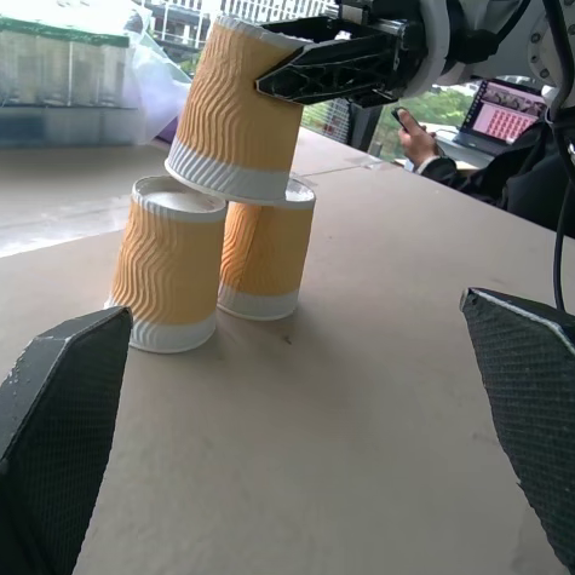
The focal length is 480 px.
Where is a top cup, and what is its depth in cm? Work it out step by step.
Pixel: (236, 136)
Edge pixels: (219, 197), (274, 32)
Apparent size = √((274 - 219)² + (197 - 32)²) = 174 px
Actual size ≈ 8.1 cm
Distance = focal length × actual size / apparent size = 480 × 8.1 / 174 = 22.3 cm
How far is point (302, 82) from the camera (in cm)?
23.3
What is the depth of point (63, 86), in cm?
47.6
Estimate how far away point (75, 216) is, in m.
0.381
